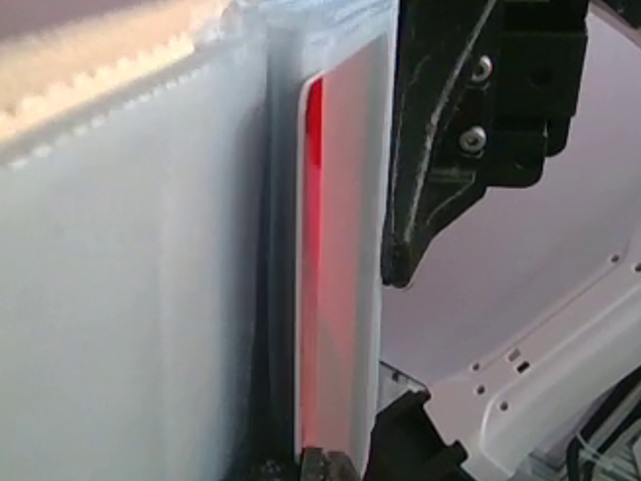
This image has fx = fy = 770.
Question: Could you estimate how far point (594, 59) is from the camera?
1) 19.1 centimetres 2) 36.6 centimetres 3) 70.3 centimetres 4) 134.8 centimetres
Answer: 3)

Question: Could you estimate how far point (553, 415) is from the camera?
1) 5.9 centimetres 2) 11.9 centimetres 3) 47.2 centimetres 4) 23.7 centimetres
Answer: 3)

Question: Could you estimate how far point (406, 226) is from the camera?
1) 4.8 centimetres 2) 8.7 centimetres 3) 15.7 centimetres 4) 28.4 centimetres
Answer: 3)

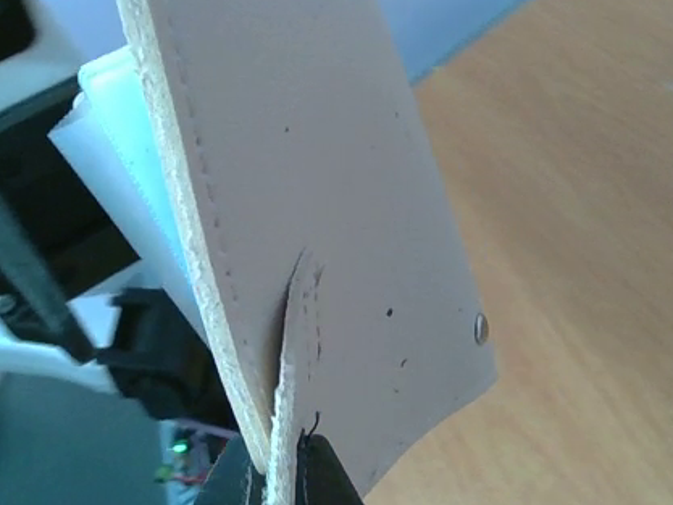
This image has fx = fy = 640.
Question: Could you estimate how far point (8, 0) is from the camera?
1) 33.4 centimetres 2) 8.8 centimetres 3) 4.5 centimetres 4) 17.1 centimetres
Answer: 4)

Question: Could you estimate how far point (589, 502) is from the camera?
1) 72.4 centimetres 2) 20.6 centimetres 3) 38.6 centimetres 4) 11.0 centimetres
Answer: 3)

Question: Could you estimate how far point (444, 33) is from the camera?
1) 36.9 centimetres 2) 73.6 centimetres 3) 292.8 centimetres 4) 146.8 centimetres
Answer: 2)

